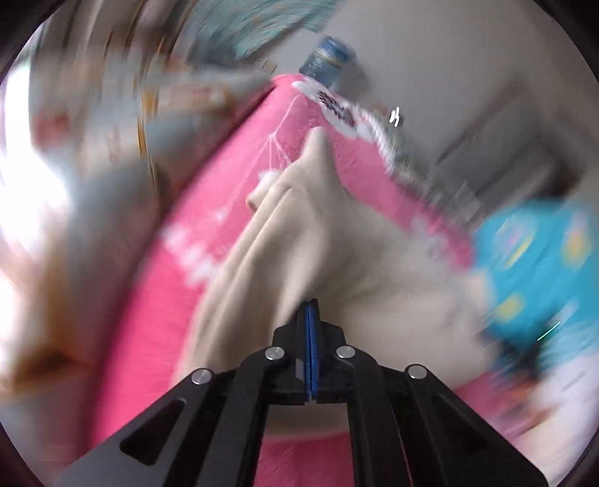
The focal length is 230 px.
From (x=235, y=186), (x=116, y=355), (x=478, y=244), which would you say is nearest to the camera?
(x=116, y=355)

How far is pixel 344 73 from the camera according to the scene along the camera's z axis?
134.1 cm

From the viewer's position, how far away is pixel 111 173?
123 millimetres

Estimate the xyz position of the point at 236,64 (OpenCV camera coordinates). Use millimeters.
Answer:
(-476, -1425, 1289)

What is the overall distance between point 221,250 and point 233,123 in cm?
18.4

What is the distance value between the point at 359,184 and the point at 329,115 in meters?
0.190

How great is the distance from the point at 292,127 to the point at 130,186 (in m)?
0.212

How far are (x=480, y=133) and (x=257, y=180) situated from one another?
249.5 cm

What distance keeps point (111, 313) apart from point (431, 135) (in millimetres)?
2330

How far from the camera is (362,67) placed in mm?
1286

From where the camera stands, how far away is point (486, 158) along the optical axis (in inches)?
68.14

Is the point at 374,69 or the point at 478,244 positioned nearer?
the point at 478,244

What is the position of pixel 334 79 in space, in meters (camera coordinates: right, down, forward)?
(0.256, -1.236, 1.315)

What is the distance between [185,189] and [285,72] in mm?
1779

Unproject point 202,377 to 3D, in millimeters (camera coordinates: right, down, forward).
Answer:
(-31, 41, 63)

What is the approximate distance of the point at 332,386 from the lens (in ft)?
0.215

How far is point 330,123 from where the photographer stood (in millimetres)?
364

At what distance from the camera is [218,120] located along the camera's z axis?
222 mm

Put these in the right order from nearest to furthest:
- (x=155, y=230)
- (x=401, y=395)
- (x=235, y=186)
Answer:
1. (x=401, y=395)
2. (x=155, y=230)
3. (x=235, y=186)

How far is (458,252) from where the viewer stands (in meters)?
0.500

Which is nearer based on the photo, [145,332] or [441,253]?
[145,332]

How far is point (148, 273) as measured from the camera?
0.119 m

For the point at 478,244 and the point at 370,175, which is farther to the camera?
the point at 478,244
